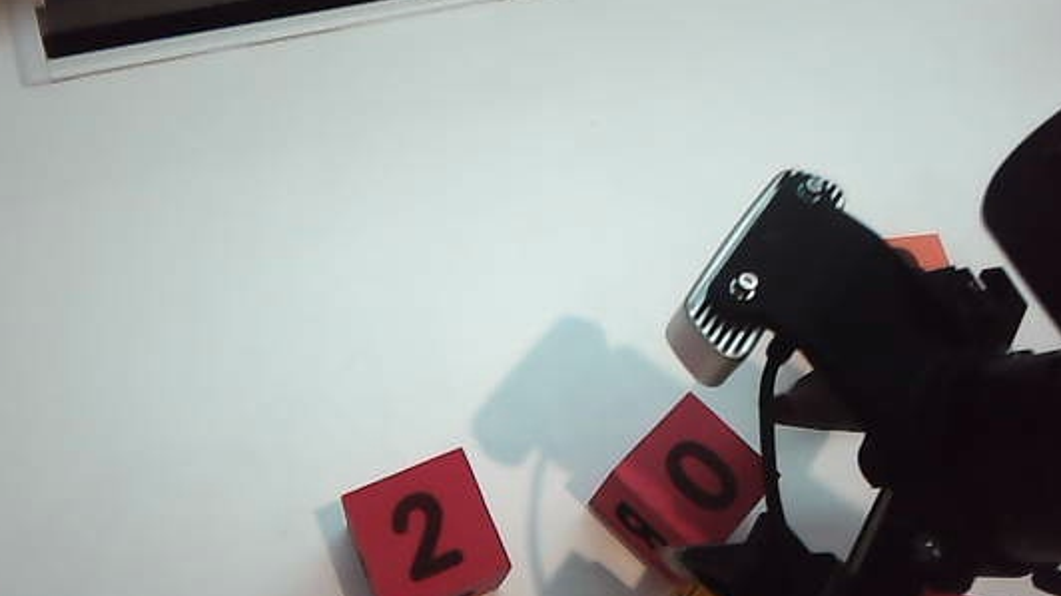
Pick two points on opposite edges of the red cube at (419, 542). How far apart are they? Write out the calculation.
Real size ≈ 4.9 cm
Edges: (365, 565), (489, 515)
Size in the image = √((489 - 365)² + (565 - 515)²) = 134 px
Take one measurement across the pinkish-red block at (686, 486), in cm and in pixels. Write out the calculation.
Real size ≈ 6.8 cm
Edges: (628, 545), (736, 436)
Size in the image = √((736 - 628)² + (545 - 436)²) = 153 px
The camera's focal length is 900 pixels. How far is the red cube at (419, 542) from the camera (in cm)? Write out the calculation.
Depth = focal length × real size / size in the image = 900 × 4.9 / 134 = 32.9 cm
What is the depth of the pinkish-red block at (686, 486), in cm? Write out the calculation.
Depth = focal length × real size / size in the image = 900 × 6.8 / 153 = 40.0 cm
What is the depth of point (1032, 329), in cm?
48.0
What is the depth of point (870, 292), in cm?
25.7
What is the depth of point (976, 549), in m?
0.248
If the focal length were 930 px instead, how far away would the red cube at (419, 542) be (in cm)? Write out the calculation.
Depth = focal length × real size / size in the image = 930 × 4.9 / 134 = 34.0 cm
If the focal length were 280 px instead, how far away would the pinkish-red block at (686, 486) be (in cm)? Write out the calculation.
Depth = focal length × real size / size in the image = 280 × 6.8 / 153 = 12.4 cm
